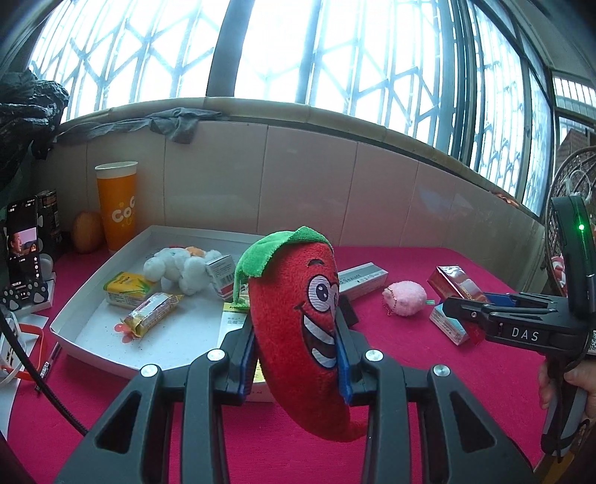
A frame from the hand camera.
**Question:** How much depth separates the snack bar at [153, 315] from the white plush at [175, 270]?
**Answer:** 6.1 centimetres

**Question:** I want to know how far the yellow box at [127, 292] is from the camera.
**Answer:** 23.5 centimetres

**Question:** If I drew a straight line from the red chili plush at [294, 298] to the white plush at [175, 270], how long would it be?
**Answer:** 26.2 centimetres

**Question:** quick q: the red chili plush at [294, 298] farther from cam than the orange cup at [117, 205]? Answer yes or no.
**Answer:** no

